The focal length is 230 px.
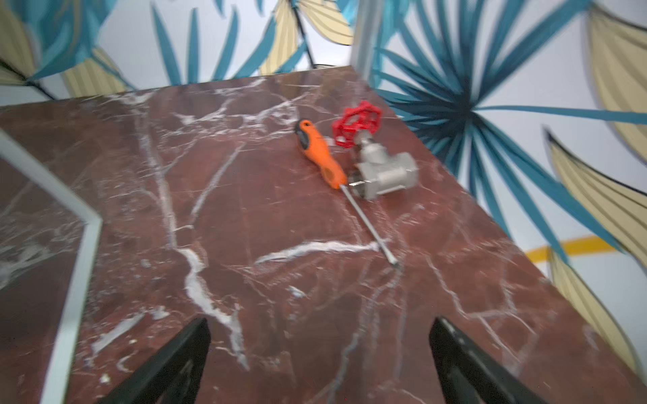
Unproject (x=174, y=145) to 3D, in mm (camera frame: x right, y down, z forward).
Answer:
(-184, -64, 291)

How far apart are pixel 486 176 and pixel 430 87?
149 mm

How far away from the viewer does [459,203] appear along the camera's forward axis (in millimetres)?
261

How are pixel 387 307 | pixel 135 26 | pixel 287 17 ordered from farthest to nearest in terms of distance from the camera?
pixel 287 17 → pixel 135 26 → pixel 387 307

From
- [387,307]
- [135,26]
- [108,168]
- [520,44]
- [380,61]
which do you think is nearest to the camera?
[387,307]

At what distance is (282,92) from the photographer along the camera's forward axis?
0.380 metres

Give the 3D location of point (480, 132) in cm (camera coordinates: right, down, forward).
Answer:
(20.9, -8.0, 29.1)

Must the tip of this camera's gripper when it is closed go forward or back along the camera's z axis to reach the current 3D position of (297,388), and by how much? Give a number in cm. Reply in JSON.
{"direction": "forward", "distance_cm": 6.0}

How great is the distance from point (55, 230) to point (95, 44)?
28.1cm

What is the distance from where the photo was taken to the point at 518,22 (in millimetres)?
228

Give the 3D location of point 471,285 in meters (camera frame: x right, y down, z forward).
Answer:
(0.139, 0.073, 0.205)

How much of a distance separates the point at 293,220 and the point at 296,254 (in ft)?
0.117

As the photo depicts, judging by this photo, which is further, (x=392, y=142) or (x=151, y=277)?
(x=392, y=142)

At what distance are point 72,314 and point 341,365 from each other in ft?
0.677

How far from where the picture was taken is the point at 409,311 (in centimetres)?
18.9

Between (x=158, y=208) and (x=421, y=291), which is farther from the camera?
(x=158, y=208)

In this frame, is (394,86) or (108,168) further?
(394,86)

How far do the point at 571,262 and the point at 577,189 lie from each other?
0.074 metres

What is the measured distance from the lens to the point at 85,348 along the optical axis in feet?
0.531

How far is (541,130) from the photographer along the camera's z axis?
0.758 ft

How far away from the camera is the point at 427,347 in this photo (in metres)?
0.174

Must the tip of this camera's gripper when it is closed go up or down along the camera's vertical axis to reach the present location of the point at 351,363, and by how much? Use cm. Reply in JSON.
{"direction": "down", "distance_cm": 6.1}

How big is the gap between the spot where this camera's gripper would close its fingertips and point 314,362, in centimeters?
9.2

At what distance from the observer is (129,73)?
0.372 m

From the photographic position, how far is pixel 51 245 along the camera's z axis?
205 millimetres

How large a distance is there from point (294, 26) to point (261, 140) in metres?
0.245

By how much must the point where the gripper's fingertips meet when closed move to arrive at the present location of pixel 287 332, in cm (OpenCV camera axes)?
(-2.4, 4.5, 8.0)
